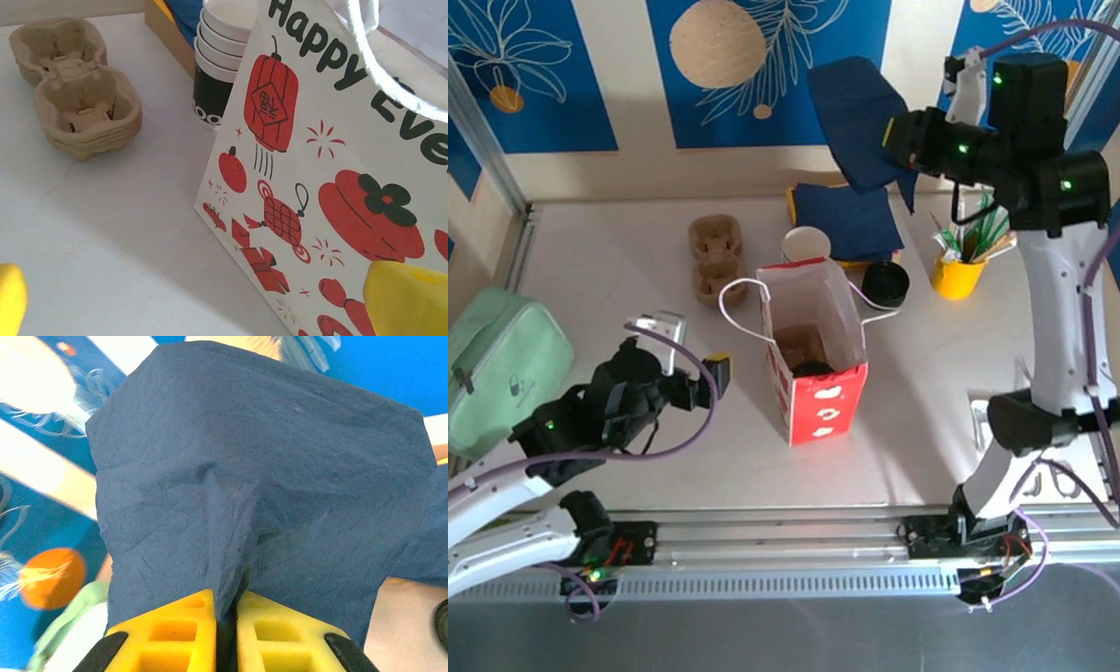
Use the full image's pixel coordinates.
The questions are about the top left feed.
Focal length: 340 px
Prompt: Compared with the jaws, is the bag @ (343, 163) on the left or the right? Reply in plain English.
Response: Compared with the jaws, the bag @ (343, 163) is off to the right.

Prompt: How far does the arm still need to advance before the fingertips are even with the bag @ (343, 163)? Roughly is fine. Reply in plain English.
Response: Depth-wise, along the approach, the bag @ (343, 163) lies in front of the fingers by 9 cm.

